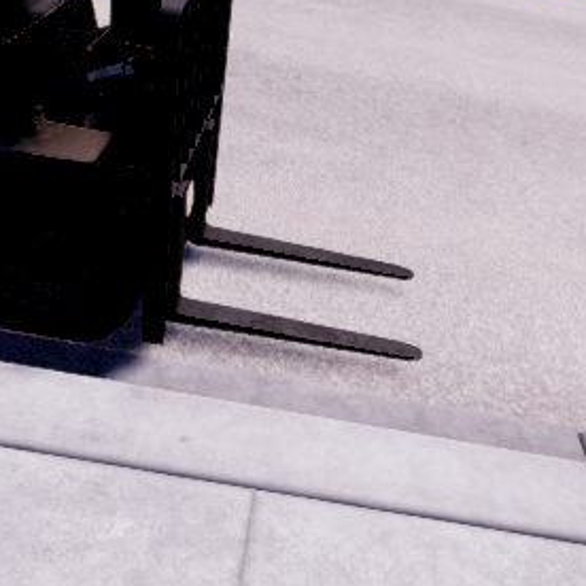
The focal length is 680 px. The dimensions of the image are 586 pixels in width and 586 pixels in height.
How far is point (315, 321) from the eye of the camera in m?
3.10

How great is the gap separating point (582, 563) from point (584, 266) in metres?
2.37

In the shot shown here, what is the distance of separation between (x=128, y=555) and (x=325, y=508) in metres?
0.57

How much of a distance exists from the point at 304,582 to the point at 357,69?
17.1ft

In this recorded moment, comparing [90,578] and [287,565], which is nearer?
[90,578]

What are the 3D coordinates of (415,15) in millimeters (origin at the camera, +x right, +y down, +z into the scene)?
(1387, -3117, 8070)

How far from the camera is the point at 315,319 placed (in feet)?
10.2

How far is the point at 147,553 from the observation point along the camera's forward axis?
1.73 meters

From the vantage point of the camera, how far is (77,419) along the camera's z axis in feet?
6.65

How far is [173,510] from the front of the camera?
6.06 feet

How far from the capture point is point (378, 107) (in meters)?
5.49

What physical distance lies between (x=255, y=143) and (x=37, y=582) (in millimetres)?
3418

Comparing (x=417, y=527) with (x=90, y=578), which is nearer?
(x=90, y=578)

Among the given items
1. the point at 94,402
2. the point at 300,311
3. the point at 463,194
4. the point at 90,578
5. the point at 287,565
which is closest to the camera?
the point at 90,578

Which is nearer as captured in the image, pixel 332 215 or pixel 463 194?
pixel 332 215

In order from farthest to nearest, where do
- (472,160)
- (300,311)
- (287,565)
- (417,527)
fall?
(472,160) > (300,311) > (417,527) > (287,565)

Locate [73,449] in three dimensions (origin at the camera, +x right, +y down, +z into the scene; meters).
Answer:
(-0.64, 0.46, 1.94)

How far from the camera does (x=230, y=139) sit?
4554 millimetres

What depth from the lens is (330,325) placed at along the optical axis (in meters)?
3.09

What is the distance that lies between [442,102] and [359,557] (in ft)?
15.5

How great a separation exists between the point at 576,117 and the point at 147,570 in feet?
18.6

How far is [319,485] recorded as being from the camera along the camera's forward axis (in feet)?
6.47

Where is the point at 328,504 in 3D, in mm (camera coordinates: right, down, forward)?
(102, 627, 1951)
